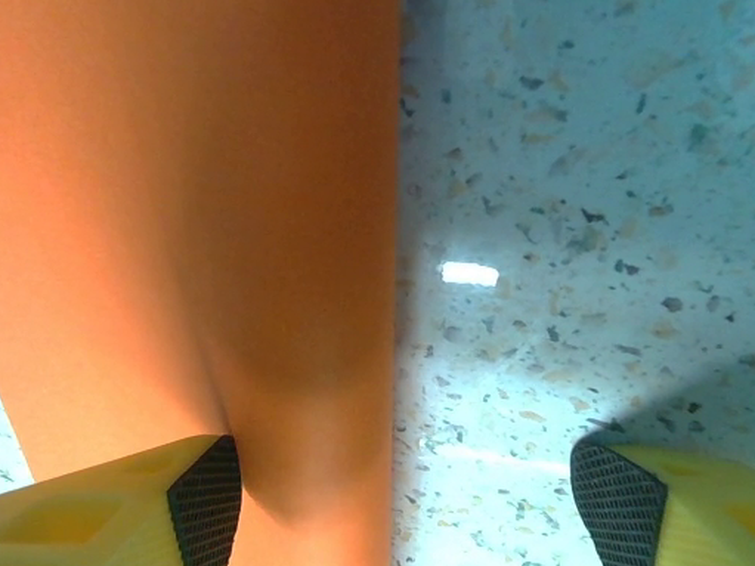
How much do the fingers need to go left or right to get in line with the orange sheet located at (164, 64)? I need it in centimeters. That's 3.2 centimetres to the left.
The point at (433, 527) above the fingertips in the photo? No.
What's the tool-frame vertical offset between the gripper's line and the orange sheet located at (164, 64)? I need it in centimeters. 6.1 centimetres up.
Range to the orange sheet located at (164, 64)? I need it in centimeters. I'd estimate 7.2 centimetres.
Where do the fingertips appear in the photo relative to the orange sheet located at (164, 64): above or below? The fingertips appear below the orange sheet located at (164, 64) in the photo.
